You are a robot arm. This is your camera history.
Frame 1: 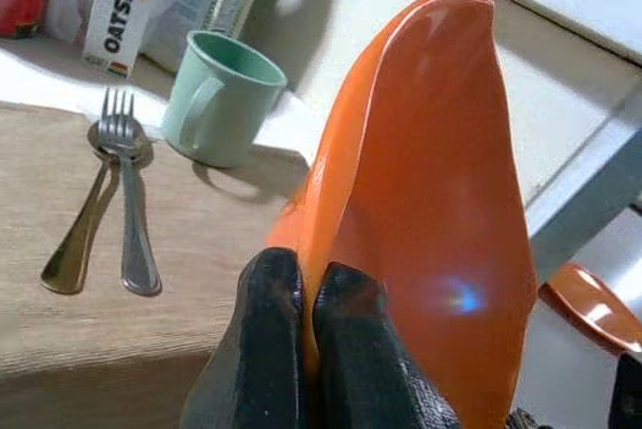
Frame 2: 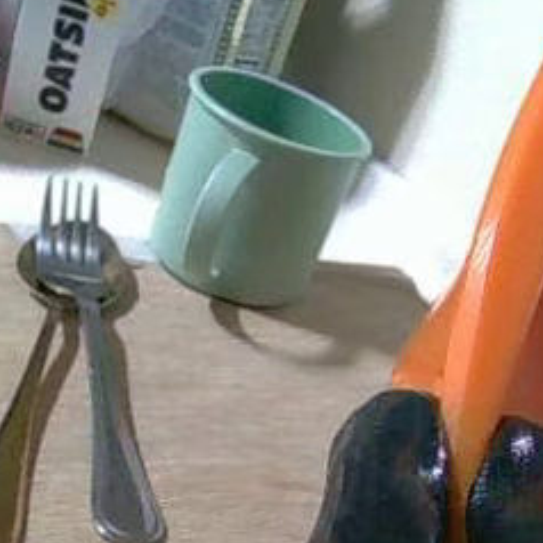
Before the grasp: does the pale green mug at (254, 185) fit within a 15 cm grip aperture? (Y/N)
Y
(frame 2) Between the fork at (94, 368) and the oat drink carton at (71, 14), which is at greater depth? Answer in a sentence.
Ranking the fork at (94, 368) and the oat drink carton at (71, 14) by depth, the farther comes out as the oat drink carton.
